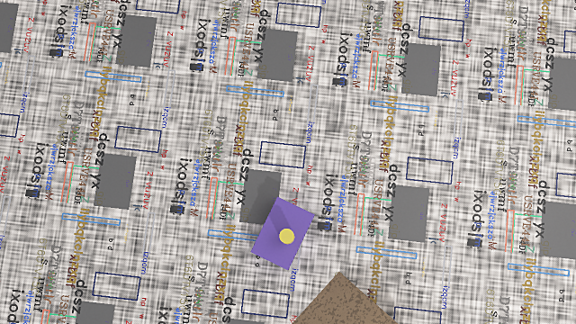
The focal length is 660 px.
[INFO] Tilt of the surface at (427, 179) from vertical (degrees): 90
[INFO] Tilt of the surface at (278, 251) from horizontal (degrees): 0
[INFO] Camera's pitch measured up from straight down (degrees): 9
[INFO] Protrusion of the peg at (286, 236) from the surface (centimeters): 3.4
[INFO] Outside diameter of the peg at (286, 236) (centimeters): 1.6
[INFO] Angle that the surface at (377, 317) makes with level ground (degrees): 45
